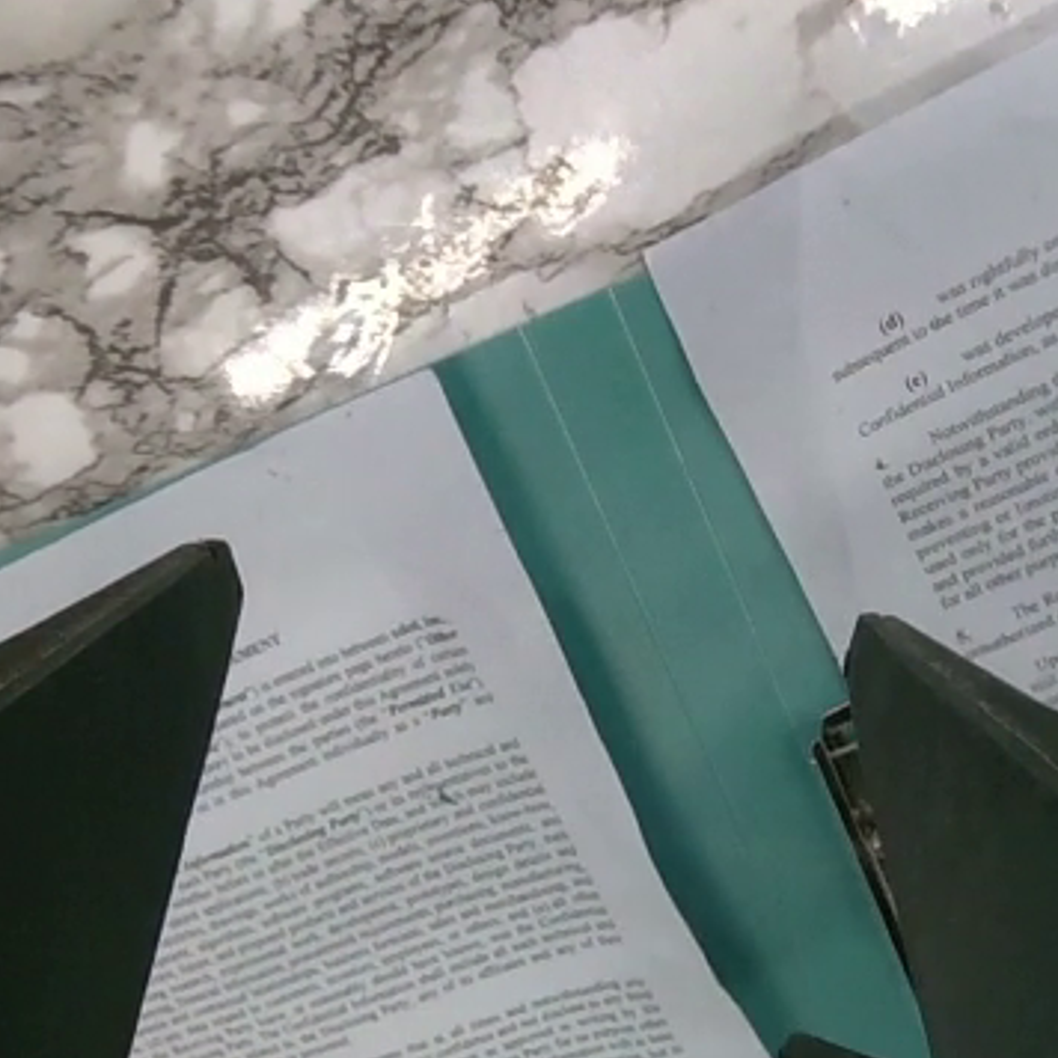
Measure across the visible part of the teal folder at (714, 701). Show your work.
Real size ≈ 5.5 cm
Edge pixels: (611, 748), (831, 649)
Size in the image = √((831 - 611)² + (748 - 649)²) = 241 px
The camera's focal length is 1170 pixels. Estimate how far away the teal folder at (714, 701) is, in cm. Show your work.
Depth = focal length · real size / size in the image = 1170 · 5.5 / 241 = 26.7 cm
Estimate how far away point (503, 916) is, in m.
0.28
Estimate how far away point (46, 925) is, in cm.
10.3
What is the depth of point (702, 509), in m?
0.25
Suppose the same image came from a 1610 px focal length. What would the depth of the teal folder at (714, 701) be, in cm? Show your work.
Depth = focal length · real size / size in the image = 1610 · 5.5 / 241 = 36.7 cm
